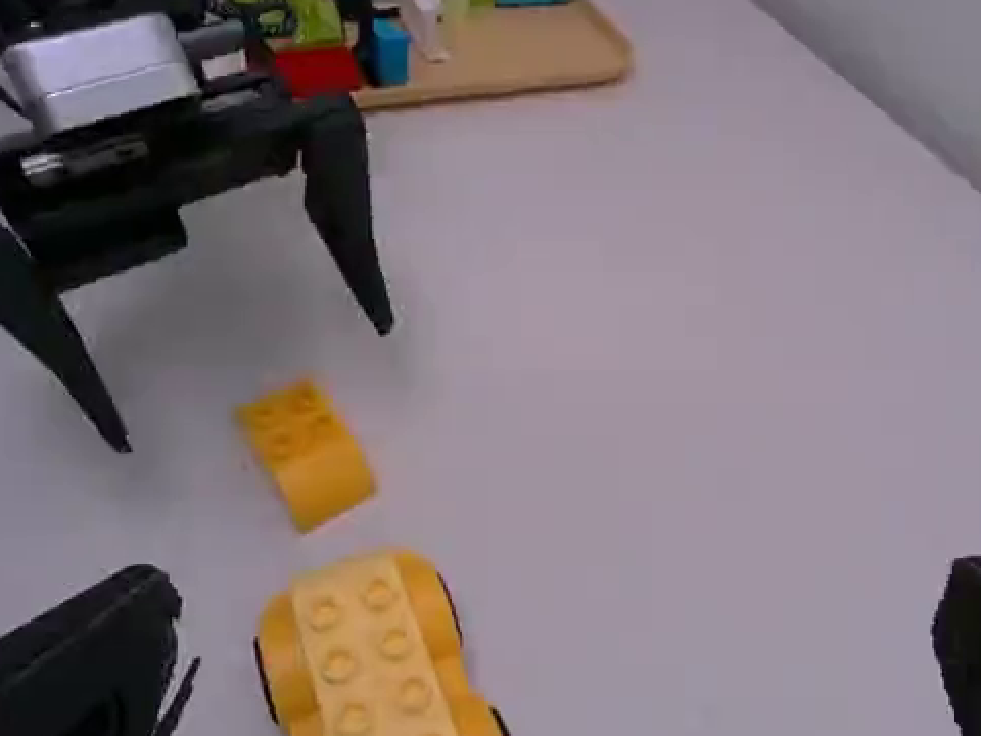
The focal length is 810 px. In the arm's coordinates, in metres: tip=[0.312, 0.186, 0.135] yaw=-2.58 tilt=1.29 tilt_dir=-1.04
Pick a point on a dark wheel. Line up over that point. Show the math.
Dark wheel: pixel (501, 724)
Going straight down, the gripper lands: below the image
Gap right in the image ~ -0.005 m
Gap up in the image ~ 0.045 m
Image right, in the arm's axes = (cos(yaw), sin(yaw)) = (cos(-2.58), sin(-2.58)) = (-0.846, -0.533)
Image up, in the arm's axes = (-sin(yaw), cos(yaw)) = (0.533, -0.846)
Move = gap right * image right + gap up * image up = -0.005 * (-0.846, -0.533) + 0.045 * (0.533, -0.846) = (0.028, -0.035) m
New position = tip + move = (0.312, 0.186) + (0.028, -0.035) = (0.340, 0.151) m
Distance to move = sqrt(0.028**2 + (-0.035)**2) = 0.045 m
Already lined up (within 0.02 m)? 0.045 >= 0.02, so no
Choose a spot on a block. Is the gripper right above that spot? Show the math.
Block: pixel (297, 436)
Going straight down, the gripper lands: below the image
Gap right in the image ~ -0.085 m
Gap up in the image ~ 0.145 m
Image right, in the arm's axes = (cos(yaw), sin(yaw)) = (cos(-2.58), sin(-2.58)) = (-0.846, -0.533)
Image up, in the arm's axes = (-sin(yaw), cos(yaw)) = (0.533, -0.846)
Move = gap right * image right + gap up * image up = -0.085 * (-0.846, -0.533) + 0.145 * (0.533, -0.846) = (0.149, -0.077) m
New position = tip + move = (0.312, 0.186) + (0.149, -0.077) = (0.461, 0.109) m
Distance to move = sqrt(0.149**2 + (-0.077)**2) = 0.168 m
Lined up (within 0.02 m)? 0.168 >= 0.02, so no
